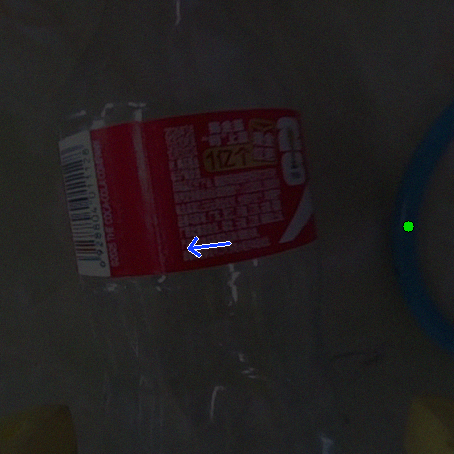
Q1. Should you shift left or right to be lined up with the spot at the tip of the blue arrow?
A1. Left.

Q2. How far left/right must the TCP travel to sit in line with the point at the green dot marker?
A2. 57 mm to the right.

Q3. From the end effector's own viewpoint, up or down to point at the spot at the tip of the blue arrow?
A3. Up.

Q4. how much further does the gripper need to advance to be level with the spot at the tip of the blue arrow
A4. 24 mm.

